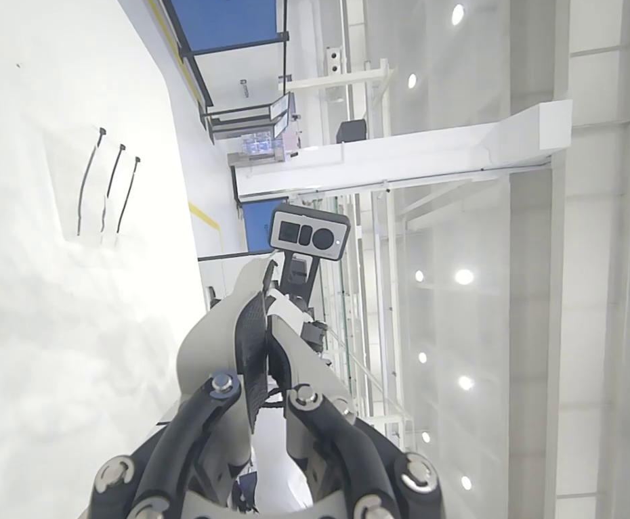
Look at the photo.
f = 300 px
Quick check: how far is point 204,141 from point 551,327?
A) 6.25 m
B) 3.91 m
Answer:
B
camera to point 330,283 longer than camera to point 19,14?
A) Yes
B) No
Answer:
A
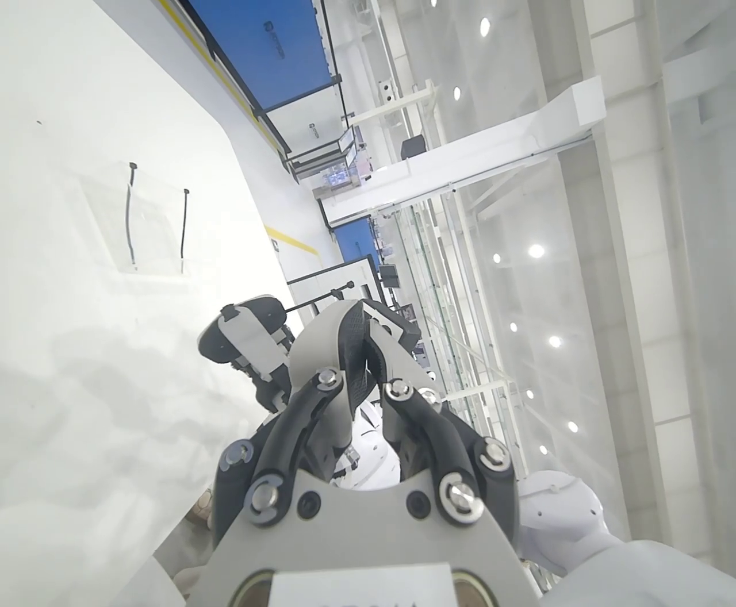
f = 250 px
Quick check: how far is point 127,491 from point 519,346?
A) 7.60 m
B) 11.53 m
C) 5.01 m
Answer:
C
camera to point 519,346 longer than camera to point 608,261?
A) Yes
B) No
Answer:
A
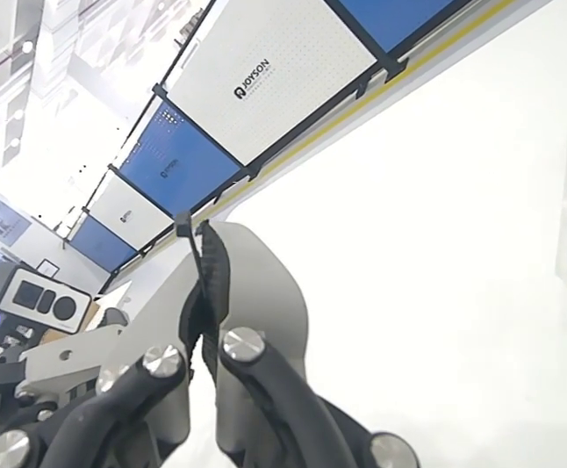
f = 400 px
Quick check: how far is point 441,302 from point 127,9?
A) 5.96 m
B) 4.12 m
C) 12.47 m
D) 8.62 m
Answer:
A
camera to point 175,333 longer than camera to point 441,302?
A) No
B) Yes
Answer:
A
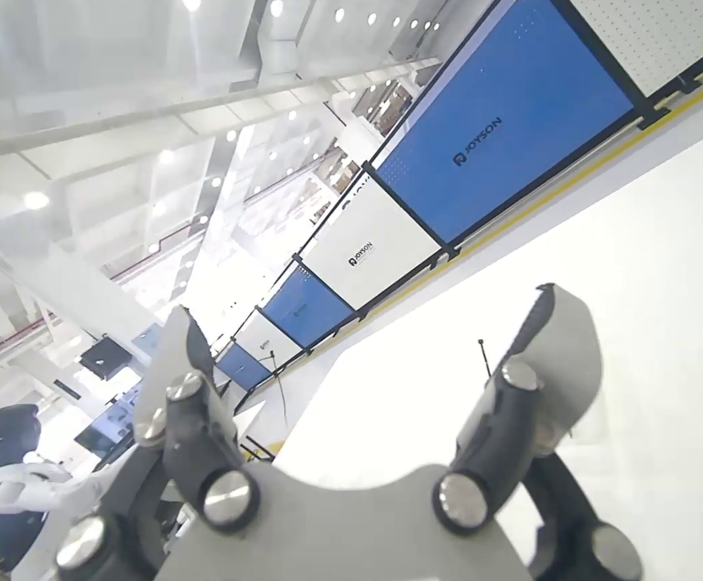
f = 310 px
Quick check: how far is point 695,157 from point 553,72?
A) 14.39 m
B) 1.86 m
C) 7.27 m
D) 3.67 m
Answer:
B
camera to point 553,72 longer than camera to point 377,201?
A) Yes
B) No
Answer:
B
